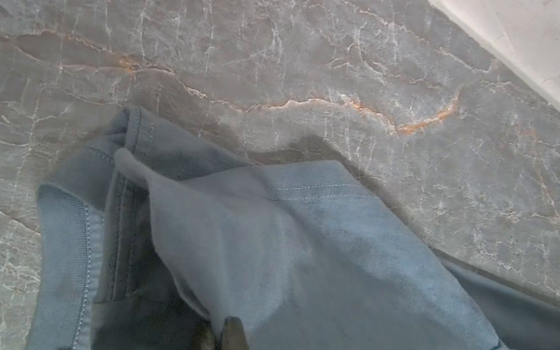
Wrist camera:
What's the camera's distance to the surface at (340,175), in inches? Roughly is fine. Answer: Somewhere near 8 inches.
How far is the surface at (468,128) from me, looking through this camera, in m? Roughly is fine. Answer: The surface at (468,128) sits about 0.29 metres away.
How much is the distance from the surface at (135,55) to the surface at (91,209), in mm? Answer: About 87 millimetres.
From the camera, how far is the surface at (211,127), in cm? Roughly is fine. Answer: Somewhere near 18 centimetres.
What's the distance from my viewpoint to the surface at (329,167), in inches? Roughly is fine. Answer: Approximately 8 inches.
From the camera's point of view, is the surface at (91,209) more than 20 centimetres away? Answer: no
